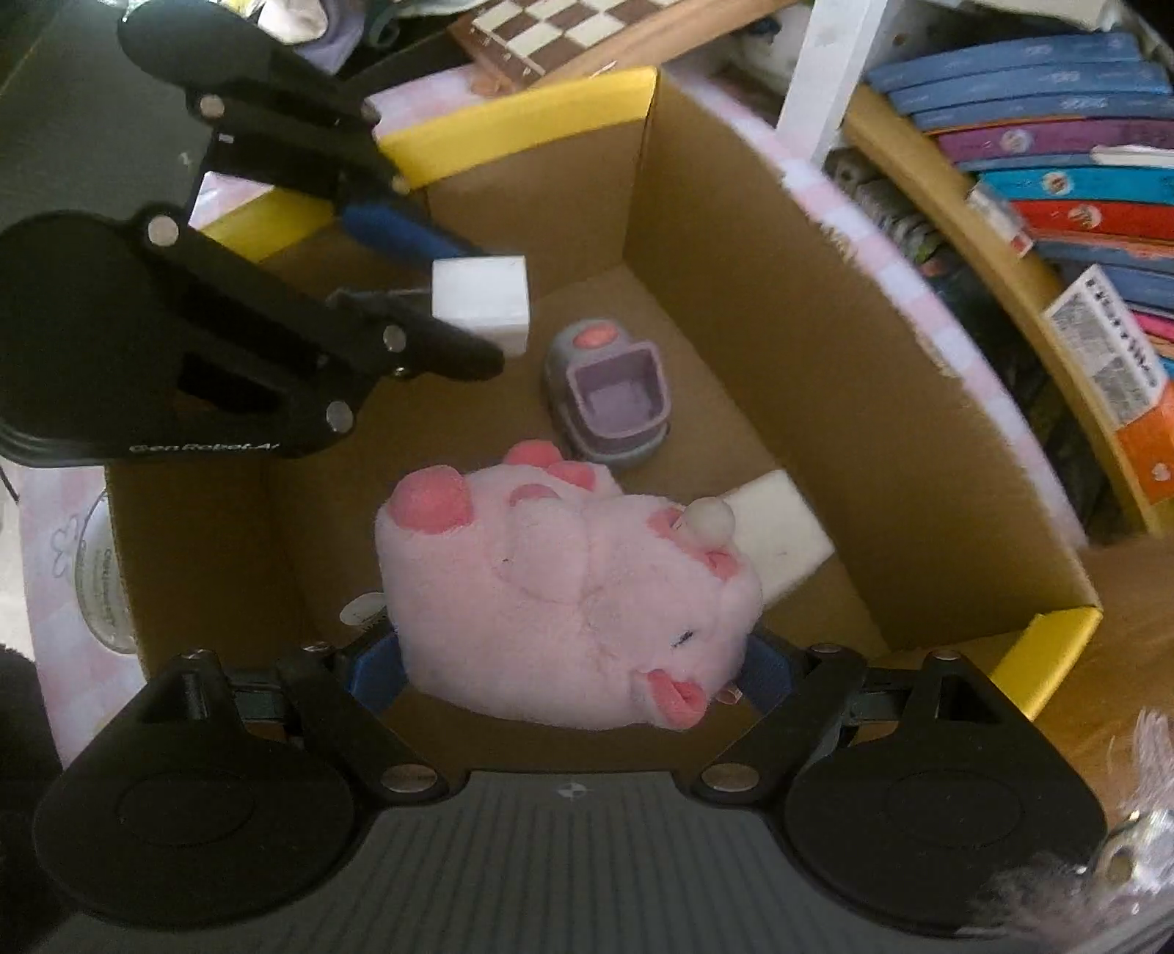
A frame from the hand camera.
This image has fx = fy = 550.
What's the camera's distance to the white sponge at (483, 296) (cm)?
Approximately 15.3 cm.

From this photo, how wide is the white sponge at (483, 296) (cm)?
I'd put it at 2.8 cm.

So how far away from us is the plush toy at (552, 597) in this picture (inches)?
About 4.6 in.

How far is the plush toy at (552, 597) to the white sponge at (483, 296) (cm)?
Estimated: 9.0 cm.

